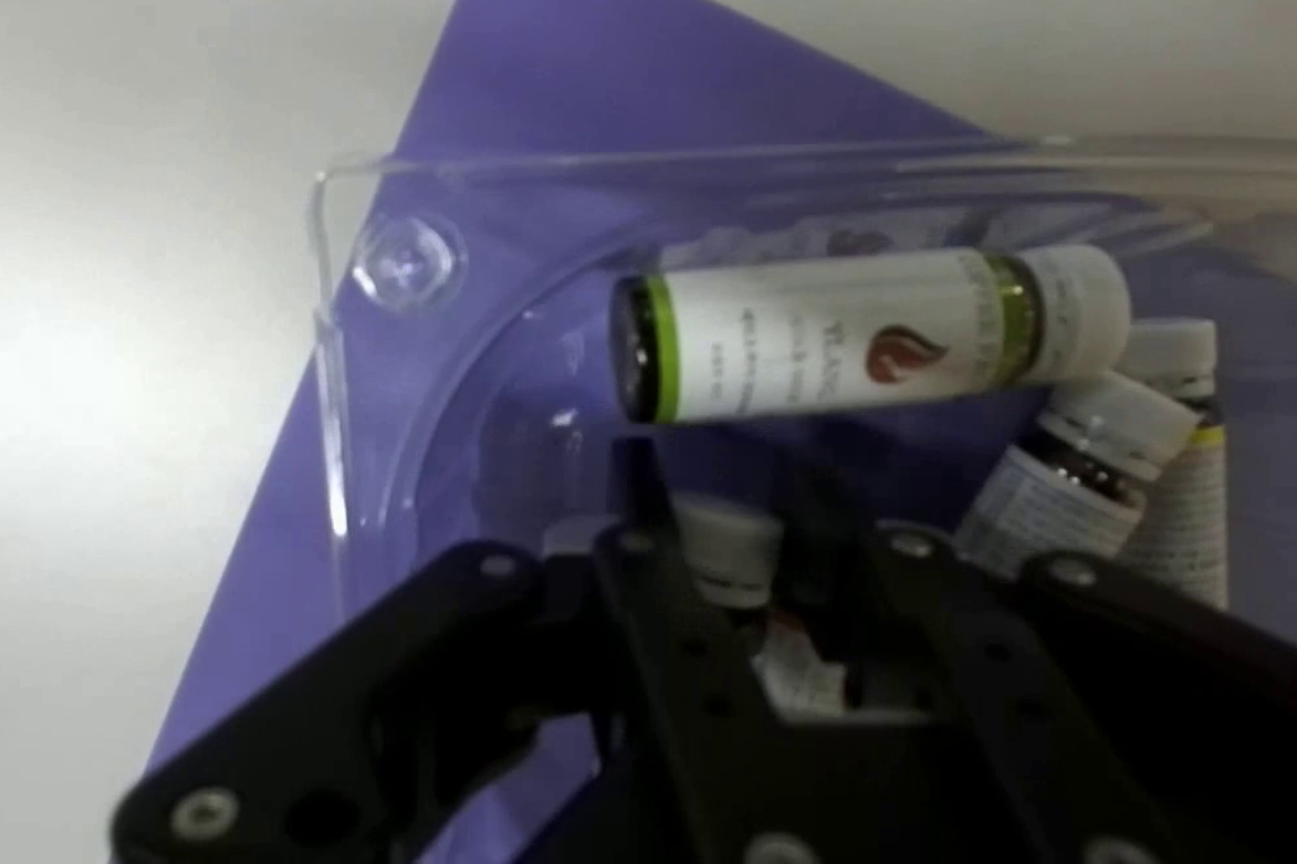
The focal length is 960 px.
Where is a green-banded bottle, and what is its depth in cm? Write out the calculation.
Position in the image: (831, 339)
Endpoints: (865, 256), (878, 406)
Span in the image = √((878 − 865)² + (406 − 256)²) = 151 px
True span ≈ 2.4 cm
Depth = focal length × true span / span in the image = 960 × 2.4 / 151 = 15.3 cm
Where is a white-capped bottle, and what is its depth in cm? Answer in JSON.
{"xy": [728, 553], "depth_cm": 14.7}
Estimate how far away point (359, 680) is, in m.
0.098
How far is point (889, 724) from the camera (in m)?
0.096
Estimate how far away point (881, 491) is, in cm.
18.9
